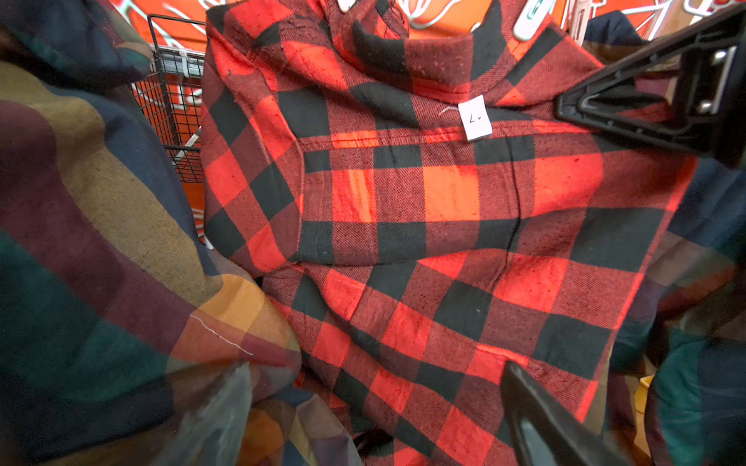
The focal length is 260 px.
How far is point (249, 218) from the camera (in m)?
0.25
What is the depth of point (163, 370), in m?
0.16
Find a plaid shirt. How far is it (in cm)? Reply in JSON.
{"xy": [444, 256], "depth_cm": 23.7}
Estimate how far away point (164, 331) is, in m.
0.17
